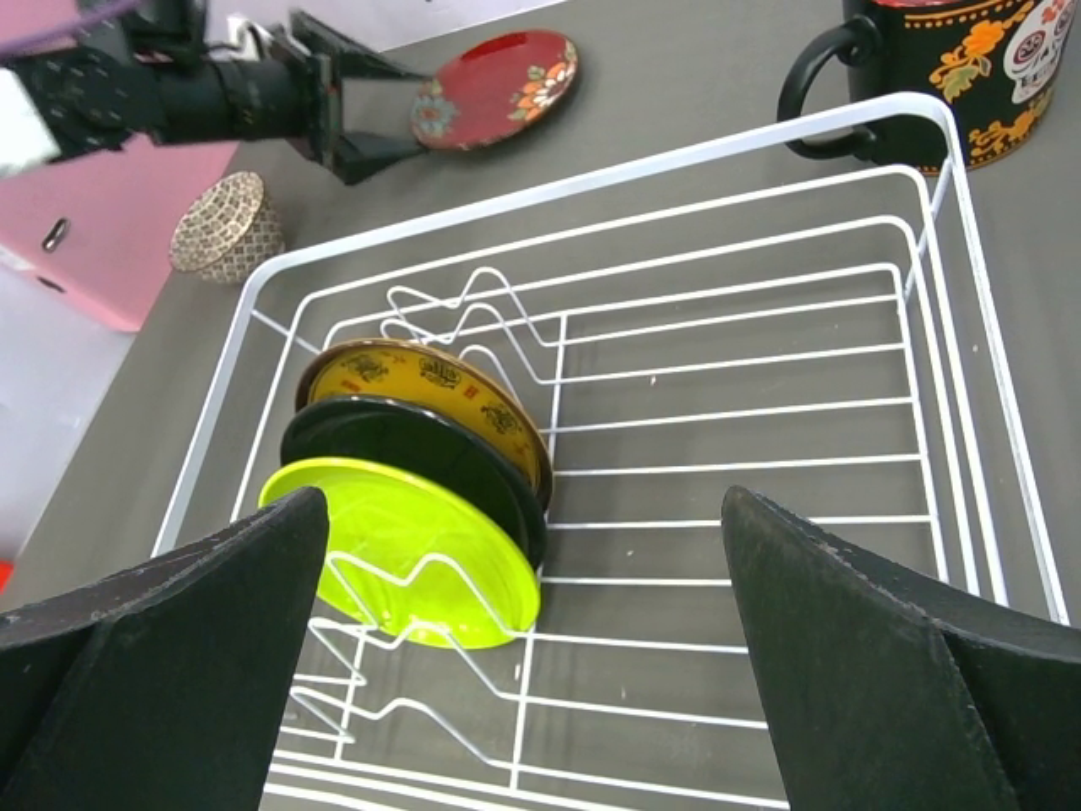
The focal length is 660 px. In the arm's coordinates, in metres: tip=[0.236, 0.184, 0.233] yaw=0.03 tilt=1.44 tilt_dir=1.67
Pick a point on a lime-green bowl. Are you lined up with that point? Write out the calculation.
Lime-green bowl: pixel (429, 571)
Spot straight below the gripper: (724, 665)
Offset right in the image ≈ -0.125 m
Offset up in the image ≈ 0.043 m
Image right, in the arm's axes = (cos(yaw), sin(yaw)) = (cos(0.03), sin(0.03)) = (1.000, 0.030)
Image up, in the arm's axes = (-sin(yaw), cos(yaw)) = (-0.030, 1.000)
Move = offset right × image right + offset up × image up = -0.125 × (1.000, 0.030) + 0.043 × (-0.030, 1.000) = (-0.126, 0.039) m
Goal = tip + move = (0.236, 0.184) + (-0.126, 0.039) = (0.110, 0.223) m
Length of the move = √((-0.126)² + 0.039²) = 0.132 m
Lined up (within 0.02 m)? 0.132 ≥ 0.02, so no
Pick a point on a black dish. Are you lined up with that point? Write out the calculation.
Black dish: pixel (436, 446)
Spot straight below the gripper: (724, 665)
Offset right in the image ≈ -0.098 m
Offset up in the image ≈ 0.087 m
Image right, in the arm's axes = (cos(yaw), sin(yaw)) = (cos(0.03), sin(0.03)) = (1.000, 0.030)
Image up, in the arm's axes = (-sin(yaw), cos(yaw)) = (-0.030, 1.000)
Move = offset right × image right + offset up × image up = -0.098 × (1.000, 0.030) + 0.087 × (-0.030, 1.000) = (-0.101, 0.084) m
Goal = tip + move = (0.236, 0.184) + (-0.101, 0.084) = (0.135, 0.268) m
Length of the move = √((-0.101)² + 0.084²) = 0.131 m
Lined up (within 0.02 m)? 0.131 ≥ 0.02, so no
